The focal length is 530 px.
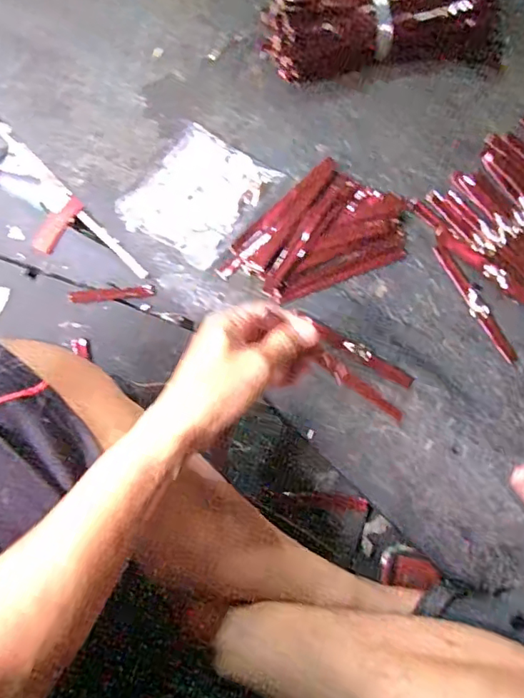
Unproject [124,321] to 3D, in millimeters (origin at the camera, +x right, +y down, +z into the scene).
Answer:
(-145, -30, 567)

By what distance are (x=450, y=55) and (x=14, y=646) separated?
655 mm

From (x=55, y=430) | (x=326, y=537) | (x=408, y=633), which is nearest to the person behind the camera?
(x=55, y=430)

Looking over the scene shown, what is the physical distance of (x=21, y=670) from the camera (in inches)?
11.59

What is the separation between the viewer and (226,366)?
0.37 metres

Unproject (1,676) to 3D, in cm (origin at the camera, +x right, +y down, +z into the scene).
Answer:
(-13.8, 17.4, 28.9)

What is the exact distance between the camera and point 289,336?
40.8cm

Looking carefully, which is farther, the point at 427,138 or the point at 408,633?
the point at 427,138

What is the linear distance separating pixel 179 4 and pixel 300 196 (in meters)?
0.28

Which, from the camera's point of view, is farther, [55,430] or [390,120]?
[390,120]

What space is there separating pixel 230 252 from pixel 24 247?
225 mm

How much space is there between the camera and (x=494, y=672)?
0.38 metres

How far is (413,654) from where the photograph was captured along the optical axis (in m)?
0.41

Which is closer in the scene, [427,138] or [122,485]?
[122,485]

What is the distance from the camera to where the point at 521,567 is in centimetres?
49.6

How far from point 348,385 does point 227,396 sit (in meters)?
0.21

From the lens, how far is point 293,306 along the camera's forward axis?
55.7cm

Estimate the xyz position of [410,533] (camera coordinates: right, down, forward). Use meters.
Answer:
(0.147, 0.183, 0.525)

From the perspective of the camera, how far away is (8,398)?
0.36 metres

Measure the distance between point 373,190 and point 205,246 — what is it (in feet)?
0.62

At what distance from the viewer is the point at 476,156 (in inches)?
22.59

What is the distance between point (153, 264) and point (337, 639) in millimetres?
398

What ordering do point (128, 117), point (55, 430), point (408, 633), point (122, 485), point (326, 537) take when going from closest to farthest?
1. point (122, 485)
2. point (55, 430)
3. point (408, 633)
4. point (326, 537)
5. point (128, 117)
